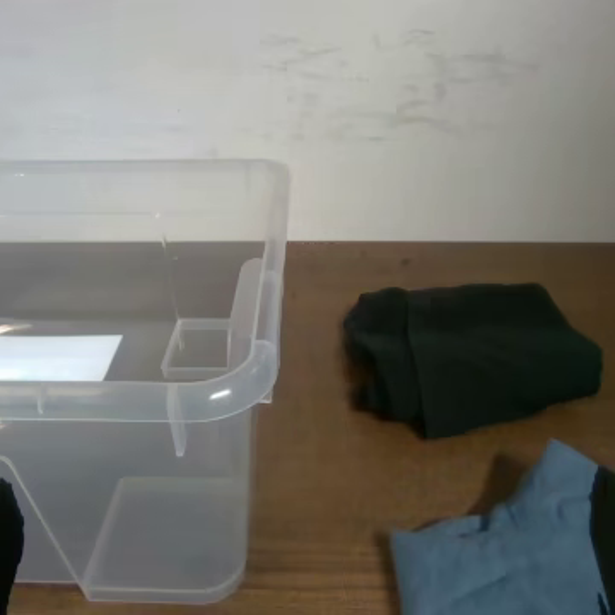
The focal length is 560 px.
### In which direction and by how much should the end effector translate sideways to align with the small light blue garment near (509, 538), in cm?
Right 10 cm

### Check whether the black garment near (475, 357) lies right of the TCP. Reply YES or NO.
YES

### Along the gripper's own up/down axis, how far is the small light blue garment near (509, 538) from the gripper's pointing line, in cm?
Down 13 cm

